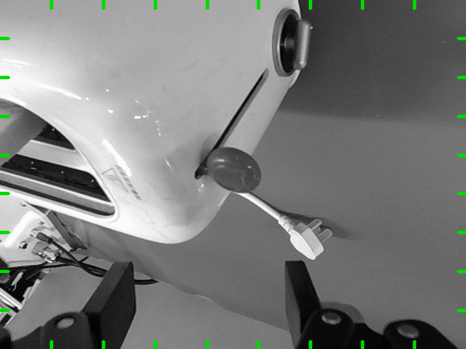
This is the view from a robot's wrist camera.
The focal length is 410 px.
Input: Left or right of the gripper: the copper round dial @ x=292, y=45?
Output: Confirmed: right.
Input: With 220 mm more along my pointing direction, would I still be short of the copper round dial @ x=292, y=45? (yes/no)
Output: No.
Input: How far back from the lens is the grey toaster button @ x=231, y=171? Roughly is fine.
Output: 170 mm, roughly.
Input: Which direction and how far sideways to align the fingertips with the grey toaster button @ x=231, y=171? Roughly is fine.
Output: Roughly 7 mm right.
